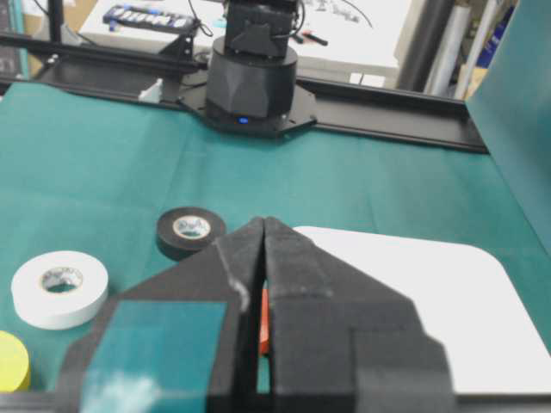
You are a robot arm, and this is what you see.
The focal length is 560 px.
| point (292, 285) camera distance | 4 inches |
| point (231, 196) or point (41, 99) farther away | point (41, 99) |
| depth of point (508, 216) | 28 inches |
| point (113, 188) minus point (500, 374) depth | 6 inches |
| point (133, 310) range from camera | 3 inches |
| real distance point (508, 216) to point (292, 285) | 27 inches |
